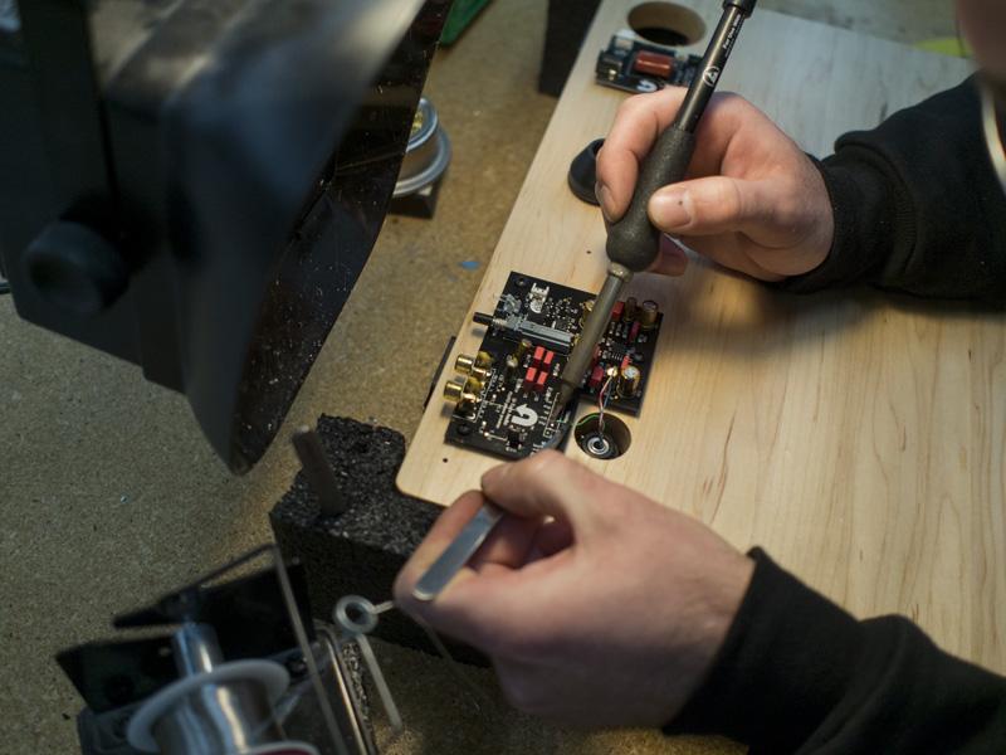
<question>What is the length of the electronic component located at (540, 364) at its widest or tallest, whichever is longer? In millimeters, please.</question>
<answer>92 millimeters.</answer>
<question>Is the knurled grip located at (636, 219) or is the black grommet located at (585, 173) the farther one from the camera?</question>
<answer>The black grommet, by depth.</answer>
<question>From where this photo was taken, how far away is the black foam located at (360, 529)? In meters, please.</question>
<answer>0.442 meters or so.</answer>
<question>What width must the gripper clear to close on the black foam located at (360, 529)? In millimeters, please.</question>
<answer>Looks like 87 millimeters.</answer>
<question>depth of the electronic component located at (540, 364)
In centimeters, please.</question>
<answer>About 46.8 centimeters.</answer>
